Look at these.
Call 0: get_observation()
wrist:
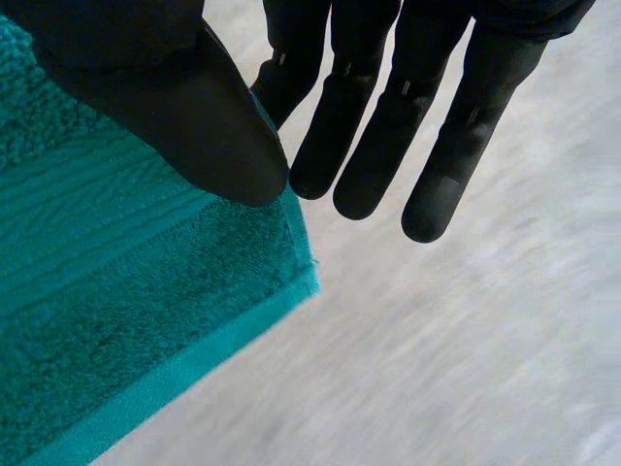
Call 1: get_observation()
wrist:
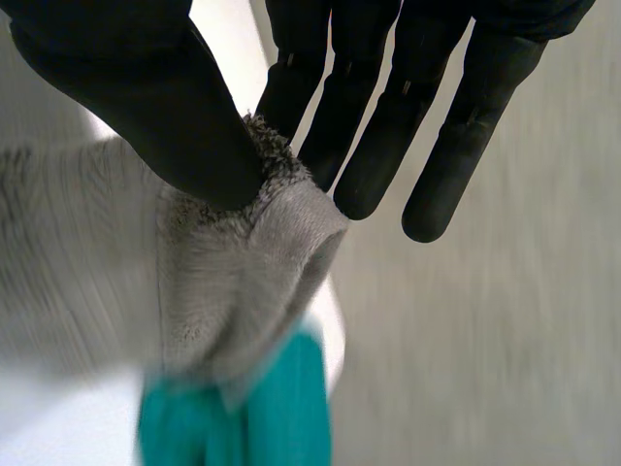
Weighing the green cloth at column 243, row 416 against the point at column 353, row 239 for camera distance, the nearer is the green cloth at column 243, row 416.
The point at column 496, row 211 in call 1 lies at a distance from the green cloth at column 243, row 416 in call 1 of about 467mm.
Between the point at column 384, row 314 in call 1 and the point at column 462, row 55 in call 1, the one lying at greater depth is the point at column 384, row 314 in call 1.
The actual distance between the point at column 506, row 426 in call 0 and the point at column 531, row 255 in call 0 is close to 306mm.
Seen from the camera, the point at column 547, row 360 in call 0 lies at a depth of 690mm.
